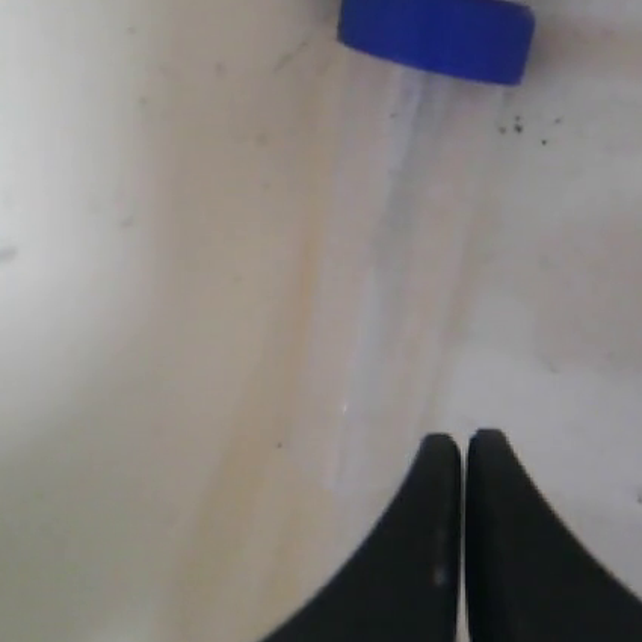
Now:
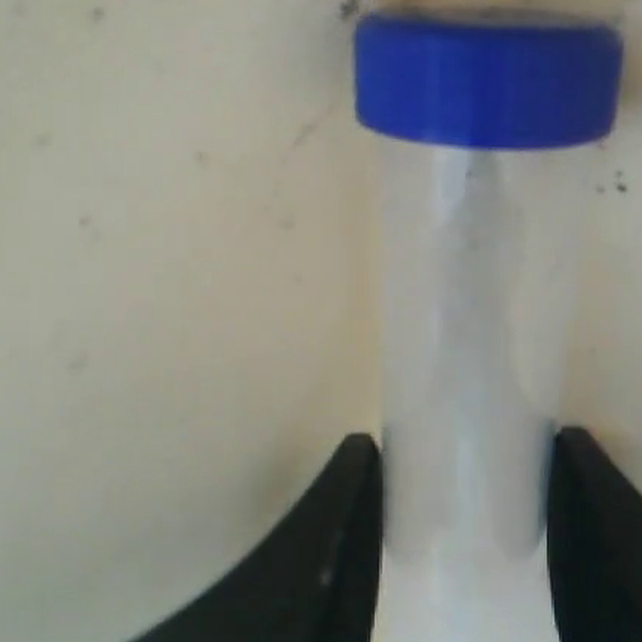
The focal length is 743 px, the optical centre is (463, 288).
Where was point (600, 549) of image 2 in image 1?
on the gripper
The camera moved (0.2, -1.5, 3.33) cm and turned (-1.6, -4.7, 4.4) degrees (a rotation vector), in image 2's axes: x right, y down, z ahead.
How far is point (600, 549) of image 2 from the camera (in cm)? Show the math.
Same point in image 1: it moves with the camera, so can't triangulate
Depth ~ 8.3 cm
